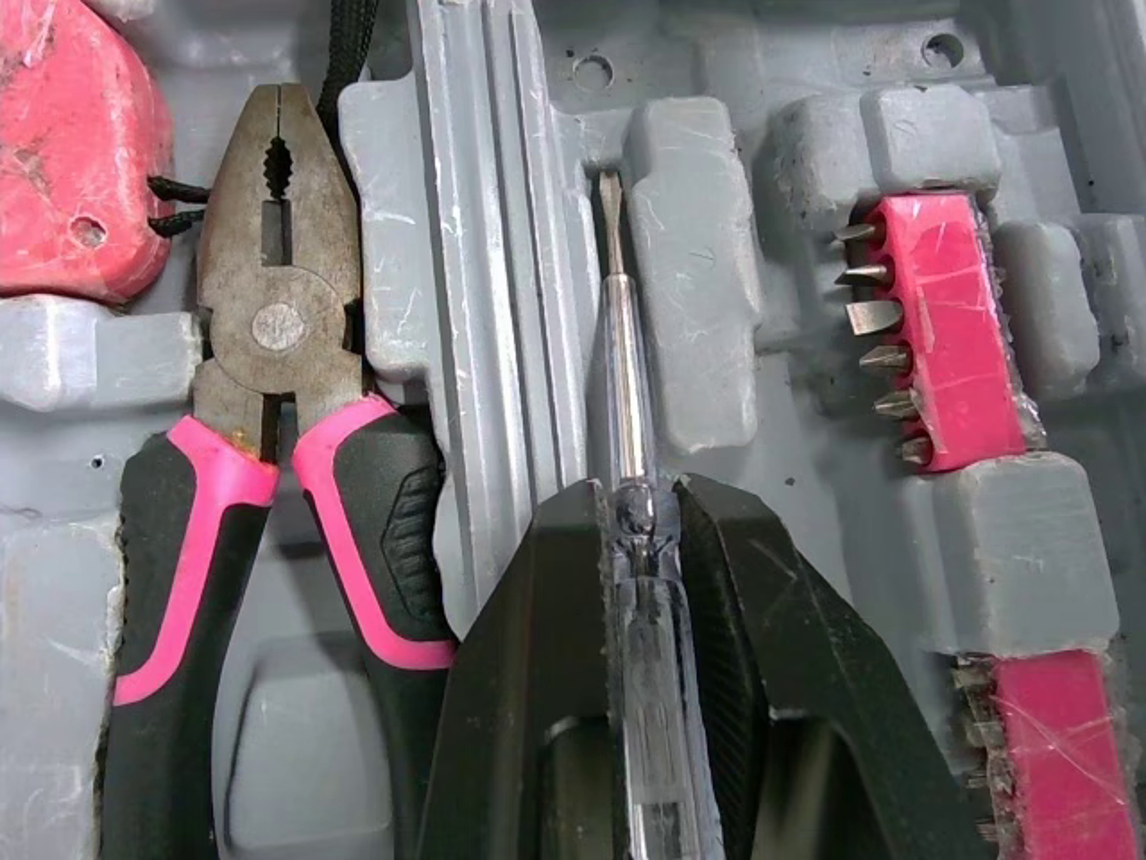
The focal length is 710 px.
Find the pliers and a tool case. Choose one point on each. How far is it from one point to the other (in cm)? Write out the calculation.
Pliers: at (280, 260), depth: about 11.8 cm
Tool case: at (758, 124), depth: about 13.3 cm
Offset in the image plane: about 8.9 cm
Depth offset = 13.3 - 11.8 = 1.5 cm
Total distance = sqrt(offset in the image plane^2 + depth offset^2) = sqrt(8.9^2 + 1.5^2) = 9.0 cm
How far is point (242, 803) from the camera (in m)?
0.112
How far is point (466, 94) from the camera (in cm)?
11.9
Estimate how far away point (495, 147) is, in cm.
11.8
